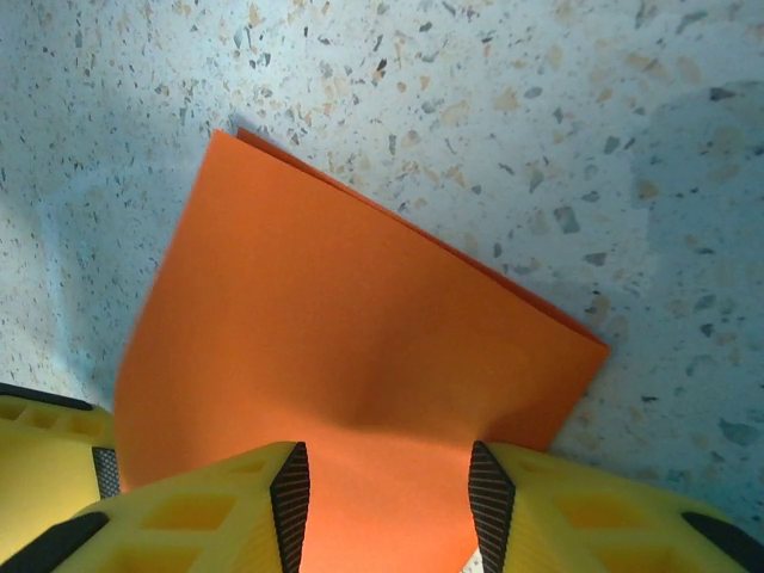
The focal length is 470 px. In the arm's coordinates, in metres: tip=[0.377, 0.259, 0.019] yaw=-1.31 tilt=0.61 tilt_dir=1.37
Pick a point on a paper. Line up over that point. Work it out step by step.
Paper: pixel (336, 310)
Going straight down, the gripper lands at: (407, 449)
Offset right in the picture ≈ -0.018 m
Offset up in the picture ≈ 0.027 m
Picture right, in the arm's axes = (cos(yaw), sin(yaw)) = (cos(-1.31), sin(-1.31)) = (0.258, -0.966)
Picture up, in the arm's axes = (-sin(yaw), cos(yaw)) = (0.966, 0.258)
Move = offset right · picture right + offset up · picture up = -0.018 · (0.258, -0.966) + 0.027 · (0.966, 0.258) = (0.021, 0.024) m
Goal = tip + move = (0.377, 0.259) + (0.021, 0.024) = (0.398, 0.283) m
Length of the move = √(0.021² + 0.024²) = 0.032 m
Lined up to begin with (within 0.02 m)? 0.032 ≥ 0.02, so no
